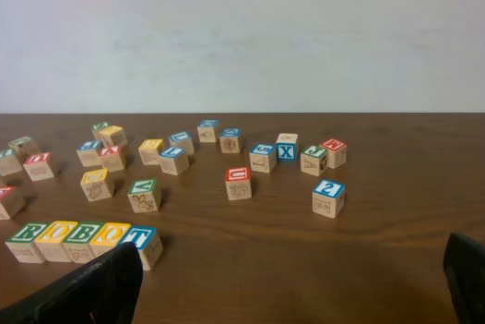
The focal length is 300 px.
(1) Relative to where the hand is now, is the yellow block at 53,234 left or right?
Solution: left
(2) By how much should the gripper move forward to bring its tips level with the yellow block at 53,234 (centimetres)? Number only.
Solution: 17
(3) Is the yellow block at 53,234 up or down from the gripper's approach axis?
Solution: down
